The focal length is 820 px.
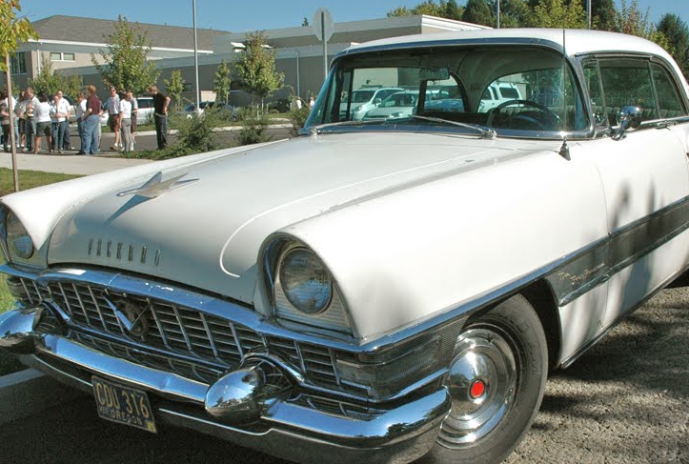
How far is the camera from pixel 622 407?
3.48m

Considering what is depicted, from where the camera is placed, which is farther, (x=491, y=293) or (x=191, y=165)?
(x=191, y=165)

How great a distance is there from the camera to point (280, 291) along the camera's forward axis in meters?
2.43

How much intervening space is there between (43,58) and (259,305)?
55798 millimetres

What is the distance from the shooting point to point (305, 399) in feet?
8.00

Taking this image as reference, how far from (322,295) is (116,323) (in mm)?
891

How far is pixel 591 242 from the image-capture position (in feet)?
10.7

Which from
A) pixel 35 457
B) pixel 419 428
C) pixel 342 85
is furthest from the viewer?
pixel 342 85

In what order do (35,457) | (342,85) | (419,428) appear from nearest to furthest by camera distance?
(419,428)
(35,457)
(342,85)

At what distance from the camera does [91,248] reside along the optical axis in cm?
299

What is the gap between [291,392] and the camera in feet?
8.04

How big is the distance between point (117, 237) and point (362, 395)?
1.10 meters

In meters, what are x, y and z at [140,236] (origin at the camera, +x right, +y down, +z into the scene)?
(-0.69, 0.02, 2.81)

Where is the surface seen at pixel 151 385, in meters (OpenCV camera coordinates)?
(-0.62, 0.49, 2.65)

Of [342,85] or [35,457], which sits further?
[342,85]

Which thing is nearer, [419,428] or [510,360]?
[419,428]

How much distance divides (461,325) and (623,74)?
229 cm

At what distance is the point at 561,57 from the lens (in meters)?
3.75

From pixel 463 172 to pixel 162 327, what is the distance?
1.19 metres

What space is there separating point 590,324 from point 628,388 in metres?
0.57

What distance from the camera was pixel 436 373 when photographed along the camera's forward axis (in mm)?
2479

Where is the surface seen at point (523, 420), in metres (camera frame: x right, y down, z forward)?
(0.65, 0.68, 2.95)

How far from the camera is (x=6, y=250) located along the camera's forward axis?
11.3ft
